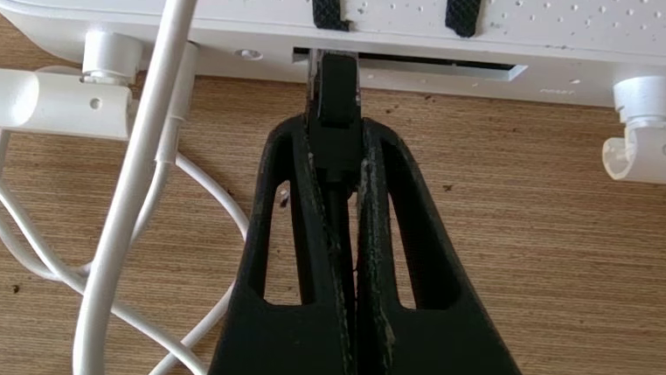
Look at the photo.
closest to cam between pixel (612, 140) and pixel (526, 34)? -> In this photo, of pixel (612, 140) and pixel (526, 34), the one closer to the camera is pixel (526, 34).
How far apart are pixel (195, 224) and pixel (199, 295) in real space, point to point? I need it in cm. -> The straight-line distance between pixel (195, 224) and pixel (199, 295) is 2.1 cm.
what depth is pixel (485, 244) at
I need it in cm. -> Looking through the camera, pixel (485, 244) is about 17.0 cm away.
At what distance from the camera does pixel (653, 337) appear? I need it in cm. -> The z-distance from the camera to pixel (653, 337) is 17.0 cm.
